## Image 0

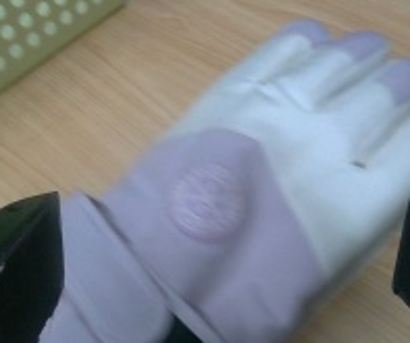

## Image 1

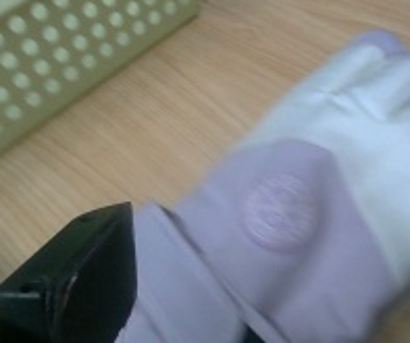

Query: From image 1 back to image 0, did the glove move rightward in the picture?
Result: No.
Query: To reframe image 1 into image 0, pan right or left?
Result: Right.
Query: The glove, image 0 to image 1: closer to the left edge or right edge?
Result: Right edge.
